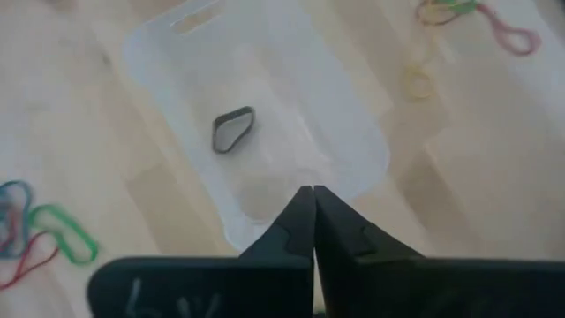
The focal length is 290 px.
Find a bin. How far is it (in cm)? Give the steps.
Position in the image: (353, 116)
Endpoints: (183, 149), (338, 59)
Size in the image = sqrt((338 - 183)^2 + (149 - 59)^2) = 179 px
True size ≈ 18.8 cm
Depth = focal length * true size / size in the image = 290 * 18.8 / 179 = 30.5 cm
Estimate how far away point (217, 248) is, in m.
0.277
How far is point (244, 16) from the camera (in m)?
0.313
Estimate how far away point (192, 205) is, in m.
0.282
